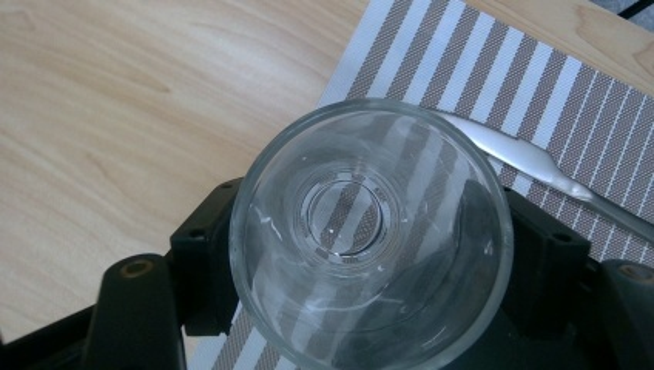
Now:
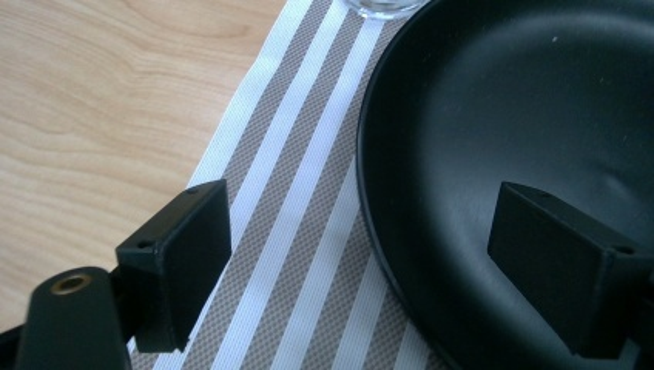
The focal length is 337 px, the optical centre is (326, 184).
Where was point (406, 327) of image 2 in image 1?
out of view
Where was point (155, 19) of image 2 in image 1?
[135, 197]
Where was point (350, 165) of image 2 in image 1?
out of view
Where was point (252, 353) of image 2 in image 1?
out of view
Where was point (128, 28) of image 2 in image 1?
[107, 204]
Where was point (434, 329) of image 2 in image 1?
out of view
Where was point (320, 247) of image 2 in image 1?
out of view
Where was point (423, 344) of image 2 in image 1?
out of view
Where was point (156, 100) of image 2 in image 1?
hidden
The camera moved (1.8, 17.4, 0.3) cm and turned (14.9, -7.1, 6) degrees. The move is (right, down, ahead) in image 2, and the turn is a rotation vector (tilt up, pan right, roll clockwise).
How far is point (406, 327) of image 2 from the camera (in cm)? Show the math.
Match in image 1: out of view, so can't triangulate
Depth ≈ 13.4 cm
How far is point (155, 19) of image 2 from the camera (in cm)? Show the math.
Match in image 1: (135, 197)
Lens distortion: small
Without the rotation = (135, 197) rotated by (-14.9, 7.1, -6) degrees = (186, 302)
Disparity in y = 302 - 19 = 283 px
Pixels from centre = 302 - 184 = 118 px
Depth = (focal length * move down - pixels from centre * move ahead) / disparity = (337 * 17.4 - 118 * 0.3) / 283 = (5863.8 - 35.4) / 283 = 5828.4 / 283 = 20.6 cm
